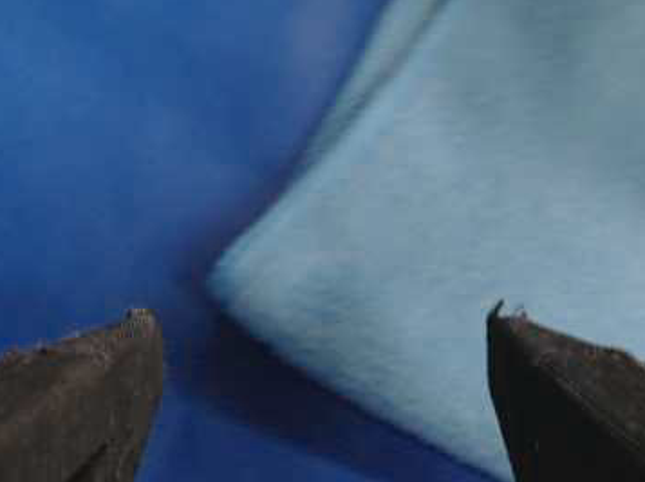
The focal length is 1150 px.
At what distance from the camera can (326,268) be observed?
0.696 feet

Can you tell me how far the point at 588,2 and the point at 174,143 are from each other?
0.09 metres

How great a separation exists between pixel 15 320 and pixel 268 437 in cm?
5.2

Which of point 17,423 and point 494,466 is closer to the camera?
point 17,423

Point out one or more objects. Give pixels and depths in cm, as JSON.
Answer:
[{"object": "towel", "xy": [609, 147], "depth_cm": 22.9}]

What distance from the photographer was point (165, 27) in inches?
9.50

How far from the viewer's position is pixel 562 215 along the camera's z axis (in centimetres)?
22.2

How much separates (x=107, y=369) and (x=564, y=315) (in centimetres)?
10.5

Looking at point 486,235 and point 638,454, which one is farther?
point 486,235

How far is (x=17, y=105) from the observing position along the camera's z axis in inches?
9.10

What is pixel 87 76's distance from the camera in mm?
235

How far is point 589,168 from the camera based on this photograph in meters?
0.23

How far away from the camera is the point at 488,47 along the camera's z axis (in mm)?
240

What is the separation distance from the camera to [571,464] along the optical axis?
0.12 m

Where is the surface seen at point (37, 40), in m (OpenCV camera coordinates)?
(-0.059, -0.041, 0.238)

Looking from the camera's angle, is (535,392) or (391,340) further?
(391,340)

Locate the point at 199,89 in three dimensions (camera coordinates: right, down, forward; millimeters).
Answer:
(-25, -31, 235)
